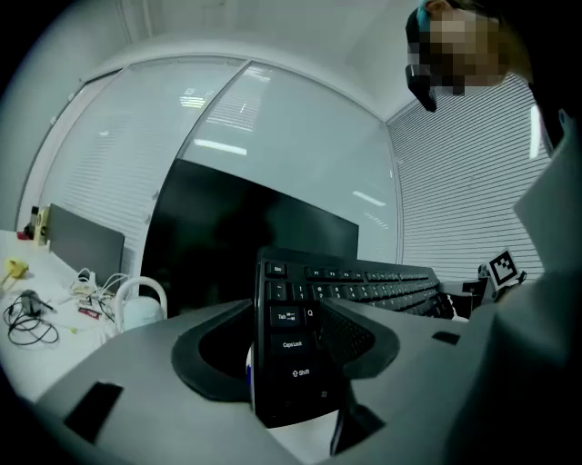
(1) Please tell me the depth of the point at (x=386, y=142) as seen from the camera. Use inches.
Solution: 34.2
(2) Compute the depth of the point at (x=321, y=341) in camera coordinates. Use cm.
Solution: 8.5
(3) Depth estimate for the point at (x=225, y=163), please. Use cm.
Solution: 49.8
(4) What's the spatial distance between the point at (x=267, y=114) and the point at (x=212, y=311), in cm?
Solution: 84.5
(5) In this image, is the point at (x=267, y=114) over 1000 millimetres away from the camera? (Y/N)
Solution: N
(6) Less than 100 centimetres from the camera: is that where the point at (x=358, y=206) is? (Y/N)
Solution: Y
